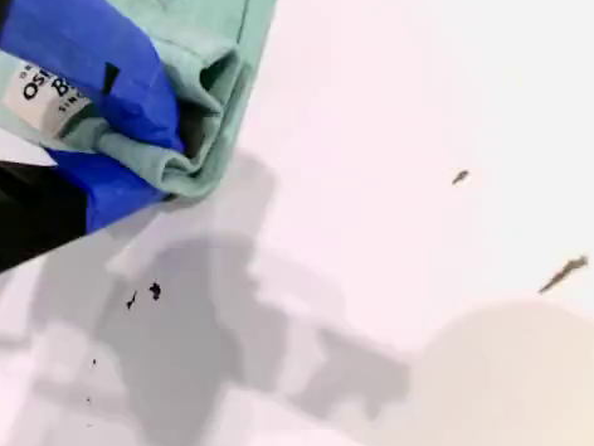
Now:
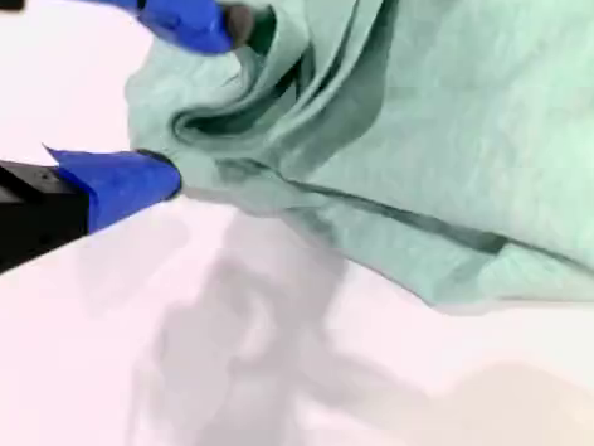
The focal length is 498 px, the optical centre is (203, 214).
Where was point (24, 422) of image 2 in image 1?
out of view
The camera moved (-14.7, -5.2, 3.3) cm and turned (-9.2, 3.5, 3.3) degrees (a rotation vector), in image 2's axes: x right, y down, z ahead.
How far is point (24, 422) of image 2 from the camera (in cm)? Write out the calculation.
Same point in image 1: out of view, so can't triangulate
Depth by eye ≈ 20.6 cm
